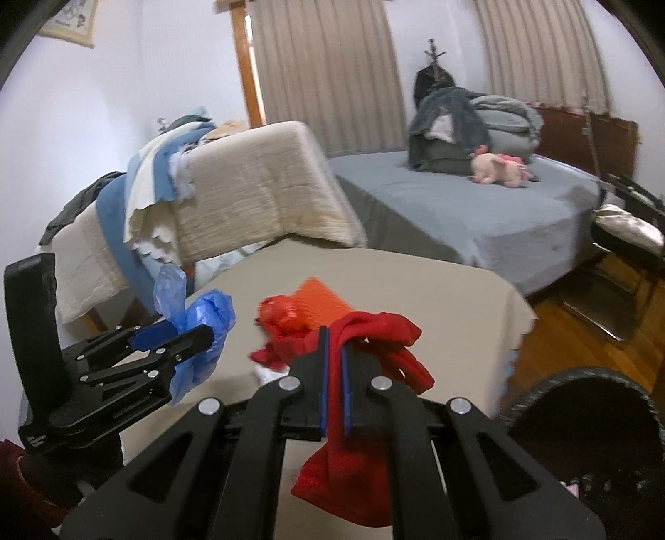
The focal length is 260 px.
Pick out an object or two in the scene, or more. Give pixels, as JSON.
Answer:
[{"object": "dark red sleeve", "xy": [16, 477]}]

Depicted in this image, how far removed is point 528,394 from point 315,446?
23.8cm

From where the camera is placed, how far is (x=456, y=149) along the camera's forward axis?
3.757 ft

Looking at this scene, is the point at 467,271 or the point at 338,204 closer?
the point at 467,271

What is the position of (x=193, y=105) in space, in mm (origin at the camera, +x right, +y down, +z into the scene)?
(-1307, -1557, 1727)

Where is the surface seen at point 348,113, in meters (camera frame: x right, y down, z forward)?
(0.151, -1.582, 2.179)

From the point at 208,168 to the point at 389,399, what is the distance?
579 mm

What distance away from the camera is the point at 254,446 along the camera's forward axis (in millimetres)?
52

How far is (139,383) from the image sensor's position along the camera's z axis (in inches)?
3.72

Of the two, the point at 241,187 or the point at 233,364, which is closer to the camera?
the point at 233,364

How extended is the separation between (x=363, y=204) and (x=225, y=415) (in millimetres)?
1249

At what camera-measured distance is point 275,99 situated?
1.94 metres

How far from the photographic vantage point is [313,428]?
64mm

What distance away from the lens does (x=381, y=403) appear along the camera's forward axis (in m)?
0.07

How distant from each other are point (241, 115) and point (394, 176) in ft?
5.51

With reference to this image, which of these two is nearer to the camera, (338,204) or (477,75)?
(338,204)

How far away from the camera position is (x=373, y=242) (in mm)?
1213

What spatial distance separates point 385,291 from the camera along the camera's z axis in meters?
0.42
